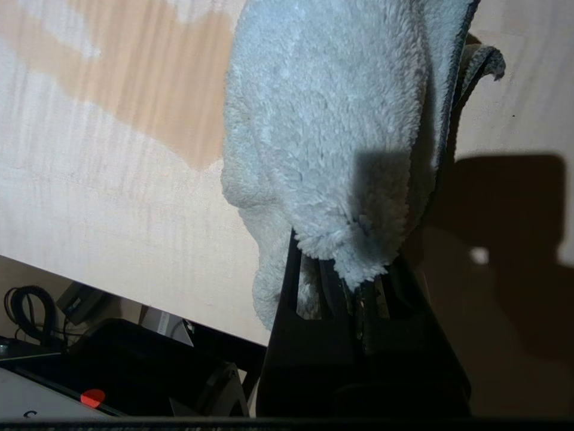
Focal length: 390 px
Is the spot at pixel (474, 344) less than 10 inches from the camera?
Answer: Yes
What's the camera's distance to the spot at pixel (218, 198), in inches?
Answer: The spot at pixel (218, 198) sits about 9 inches away.
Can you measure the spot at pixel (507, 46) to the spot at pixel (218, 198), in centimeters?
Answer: Roughly 17 centimeters in a straight line.
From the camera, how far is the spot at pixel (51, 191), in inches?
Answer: About 11 inches.
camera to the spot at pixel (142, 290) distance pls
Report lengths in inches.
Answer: Its depth is about 10 inches.
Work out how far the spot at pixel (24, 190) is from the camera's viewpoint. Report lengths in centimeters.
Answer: Around 27 centimeters.
